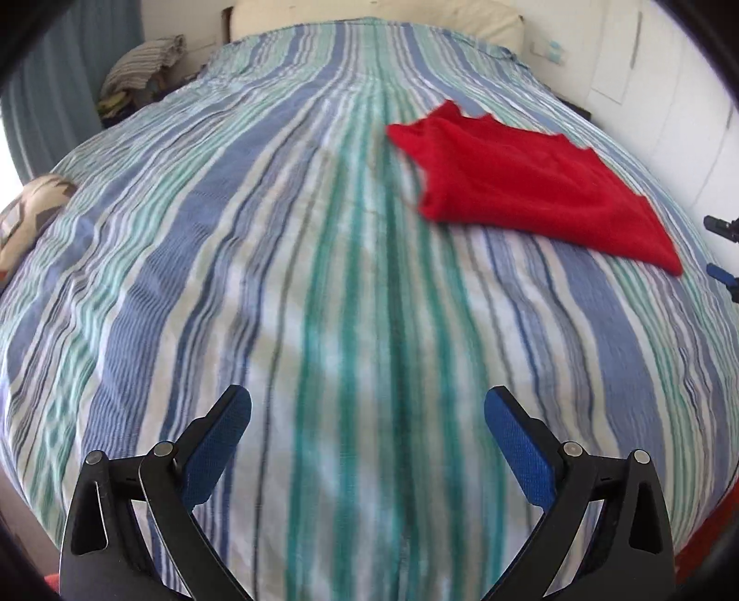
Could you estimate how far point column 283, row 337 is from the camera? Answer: 141 millimeters
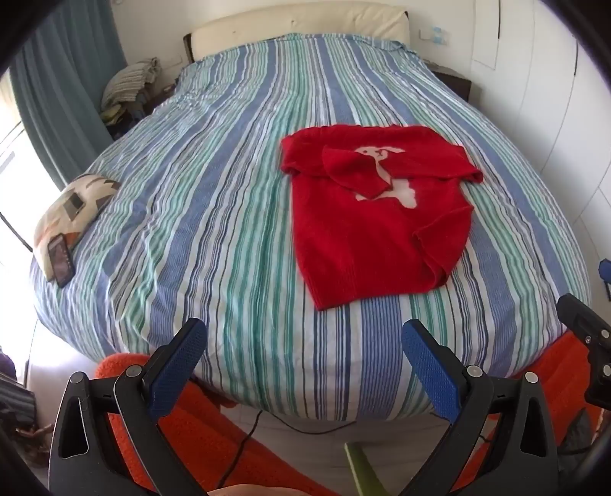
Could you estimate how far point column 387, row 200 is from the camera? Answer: 367 millimeters
